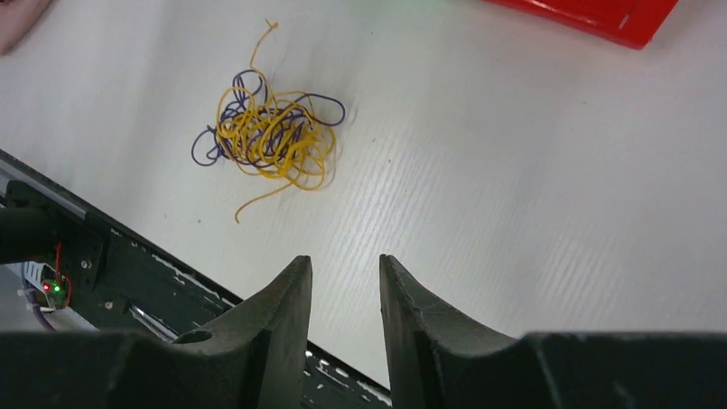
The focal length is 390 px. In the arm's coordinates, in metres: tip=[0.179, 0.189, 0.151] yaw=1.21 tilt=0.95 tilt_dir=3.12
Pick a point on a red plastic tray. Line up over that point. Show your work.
Red plastic tray: at (621, 20)
Where the gripper would land: (430, 238)
Error right in the image ~ 0.108 m
Error up in the image ~ 0.119 m
Image right, in the arm's axes = (cos(yaw), sin(yaw)) = (cos(1.21), sin(1.21)) = (0.353, 0.936)
Image up, in the arm's axes = (-sin(yaw), cos(yaw)) = (-0.936, 0.353)
Move = error right * image right + error up * image up = 0.108 * (0.353, 0.936) + 0.119 * (-0.936, 0.353) = (-0.073, 0.143) m
New position = tip + move = (0.179, 0.189) + (-0.073, 0.143) = (0.106, 0.332) m
Distance to move = sqrt((-0.073)**2 + 0.143**2) = 0.161 m
Lined up before moving (within 0.02 m)? 0.161 >= 0.02, so no
